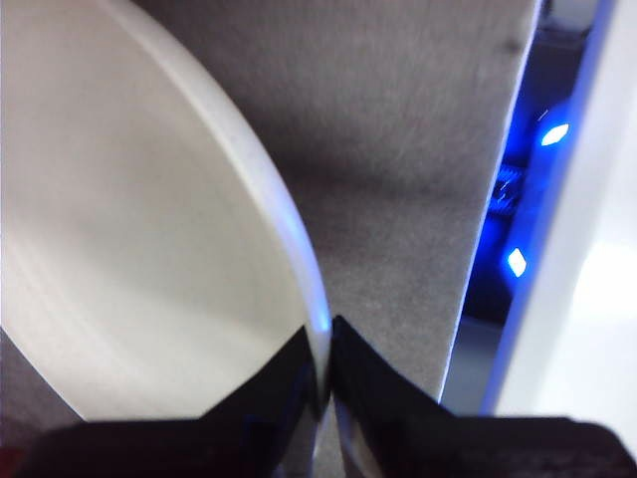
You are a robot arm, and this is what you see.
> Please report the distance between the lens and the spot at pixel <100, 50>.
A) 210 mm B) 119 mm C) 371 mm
B
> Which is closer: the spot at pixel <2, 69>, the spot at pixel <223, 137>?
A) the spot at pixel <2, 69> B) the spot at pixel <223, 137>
B
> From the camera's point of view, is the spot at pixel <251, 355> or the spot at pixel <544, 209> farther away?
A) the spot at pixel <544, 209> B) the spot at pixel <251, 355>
A
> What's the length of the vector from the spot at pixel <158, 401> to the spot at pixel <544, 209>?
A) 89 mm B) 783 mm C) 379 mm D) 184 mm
D
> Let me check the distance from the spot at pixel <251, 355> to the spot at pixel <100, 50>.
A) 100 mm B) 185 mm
A
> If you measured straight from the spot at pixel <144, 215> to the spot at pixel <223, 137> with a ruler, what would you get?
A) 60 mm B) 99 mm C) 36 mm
A
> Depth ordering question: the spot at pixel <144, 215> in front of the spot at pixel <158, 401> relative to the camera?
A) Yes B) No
A
